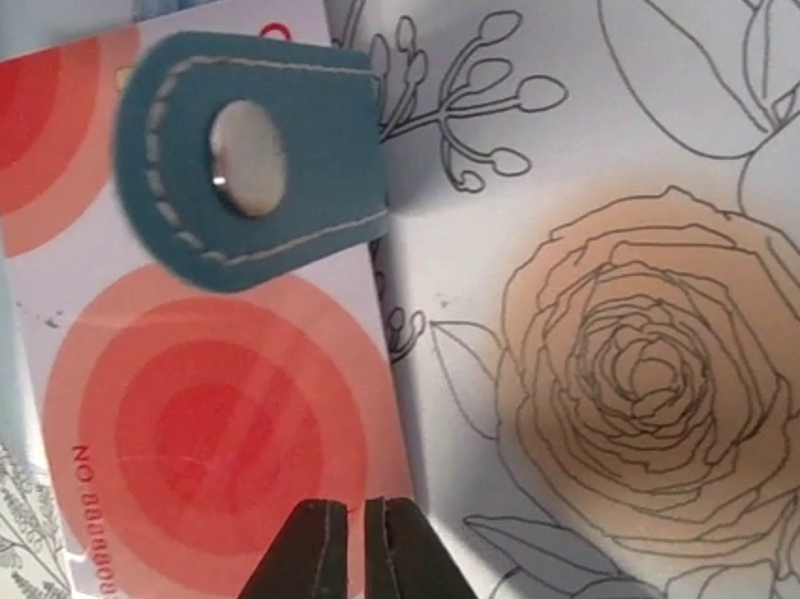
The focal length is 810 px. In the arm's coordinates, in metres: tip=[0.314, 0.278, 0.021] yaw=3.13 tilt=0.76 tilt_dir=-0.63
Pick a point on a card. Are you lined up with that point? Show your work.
Card: at (216, 415)
Spot straight below the gripper: (426, 513)
Gap right in the image ≈ -0.024 m
Gap up in the image ≈ 0.012 m
Image right, in the arm's axes = (cos(yaw), sin(yaw)) = (cos(3.13), sin(3.13)) = (-1.000, 0.012)
Image up, in the arm's axes = (-sin(yaw), cos(yaw)) = (-0.012, -1.000)
Move = gap right × image right + gap up × image up = -0.024 × (-1.000, 0.012) + 0.012 × (-0.012, -1.000) = (0.024, -0.012) m
New position = tip + move = (0.314, 0.278) + (0.024, -0.012) = (0.338, 0.266) m
Distance to move = √(0.024² + (-0.012)²) = 0.027 m
Lined up (within 0.02 m)? 0.027 ≥ 0.02, so no
